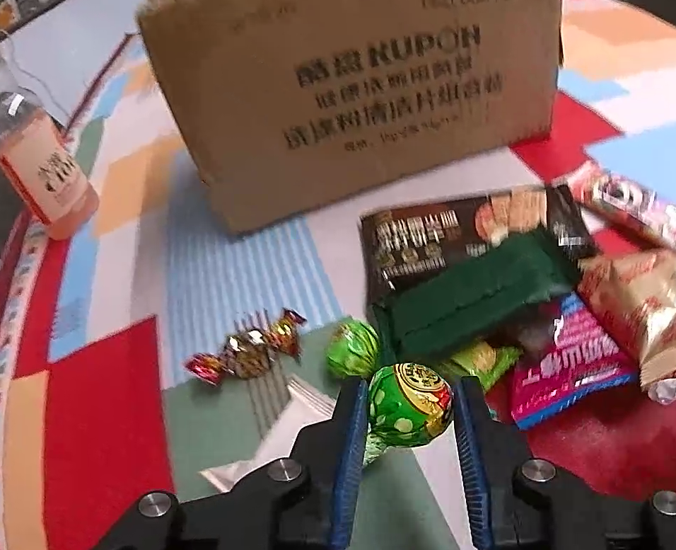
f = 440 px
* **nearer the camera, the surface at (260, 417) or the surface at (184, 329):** The surface at (260, 417).
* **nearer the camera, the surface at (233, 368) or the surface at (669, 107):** The surface at (233, 368).
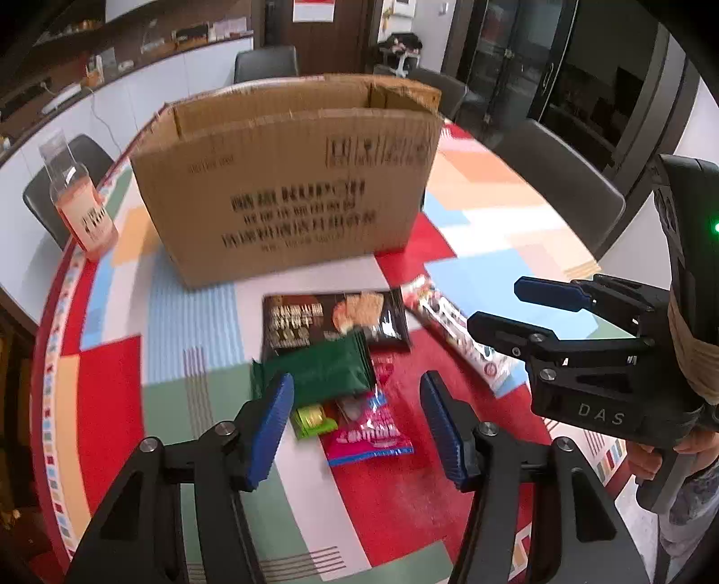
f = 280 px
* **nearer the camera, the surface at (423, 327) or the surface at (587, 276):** The surface at (423, 327).
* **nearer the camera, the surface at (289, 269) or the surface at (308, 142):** The surface at (308, 142).
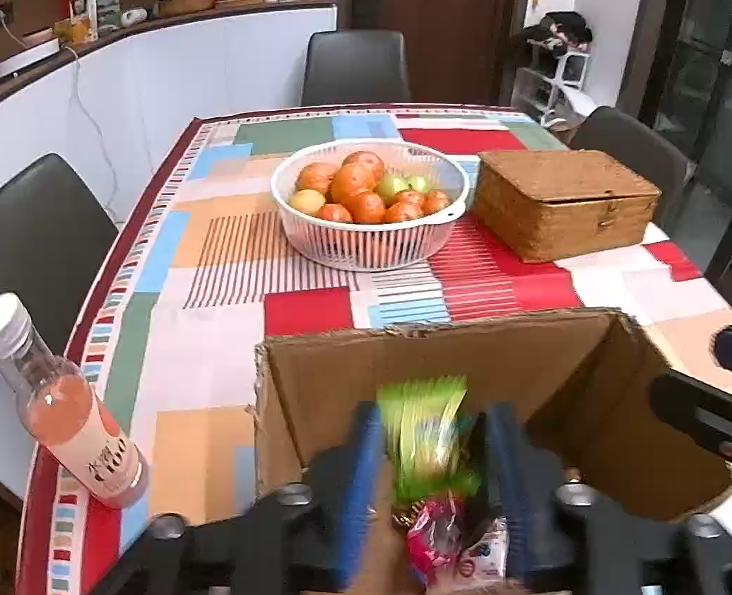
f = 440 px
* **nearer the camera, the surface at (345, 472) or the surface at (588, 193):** The surface at (345, 472).
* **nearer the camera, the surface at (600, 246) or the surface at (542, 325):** The surface at (542, 325).
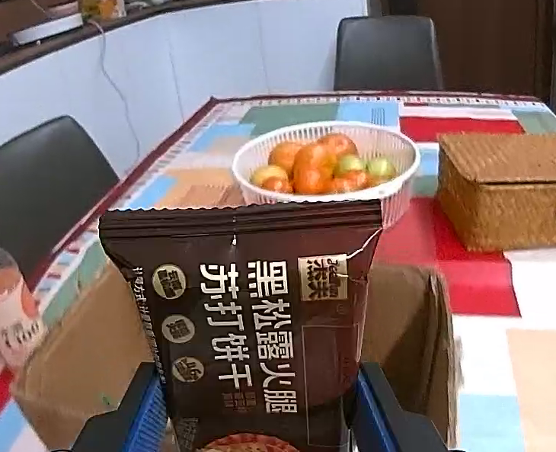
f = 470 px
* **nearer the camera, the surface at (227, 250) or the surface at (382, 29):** The surface at (227, 250).
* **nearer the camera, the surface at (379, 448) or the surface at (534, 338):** The surface at (379, 448).
